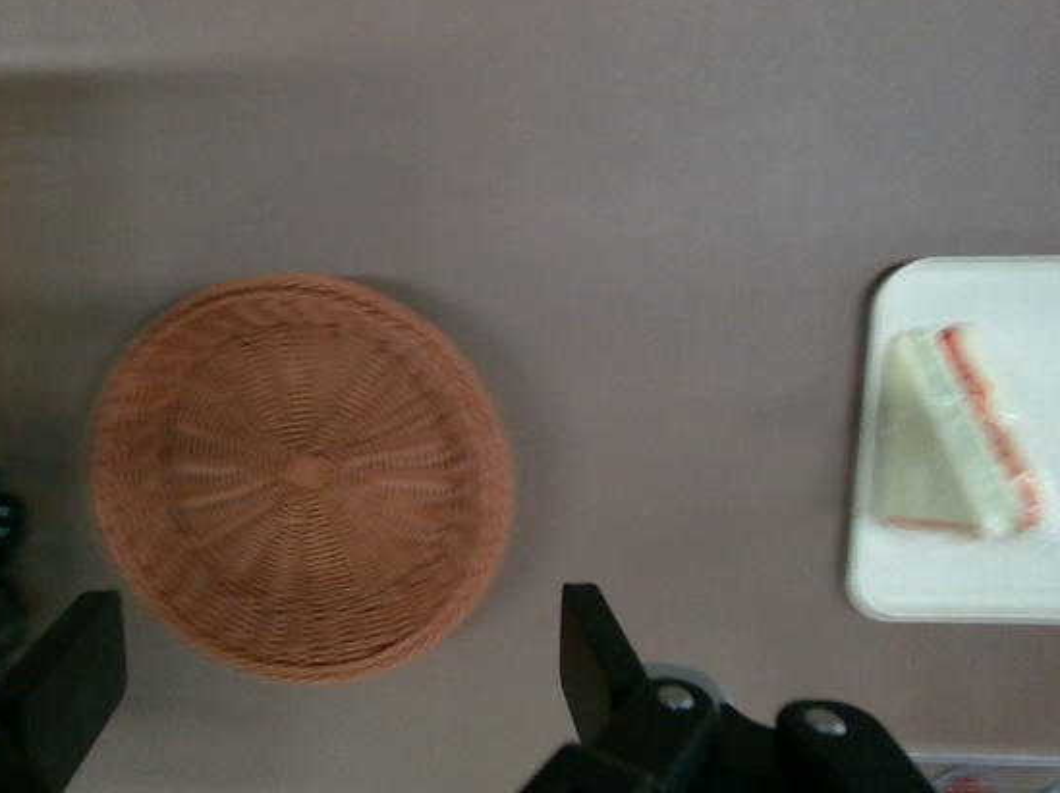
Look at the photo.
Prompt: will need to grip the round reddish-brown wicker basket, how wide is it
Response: roughly 0.290 m

